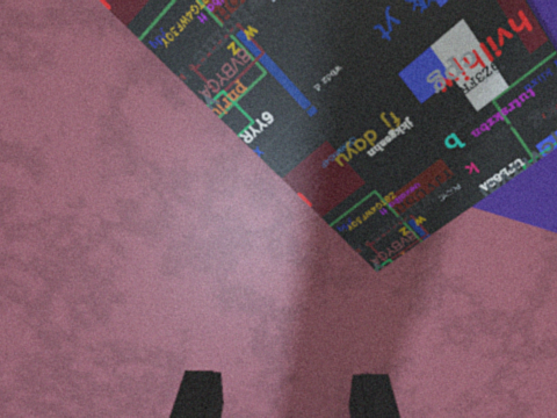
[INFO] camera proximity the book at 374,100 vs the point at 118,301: book at 374,100
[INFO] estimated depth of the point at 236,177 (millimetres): 265
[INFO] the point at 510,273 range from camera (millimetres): 294
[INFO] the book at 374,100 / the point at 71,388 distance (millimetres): 314
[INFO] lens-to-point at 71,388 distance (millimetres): 355
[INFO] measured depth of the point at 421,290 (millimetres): 303
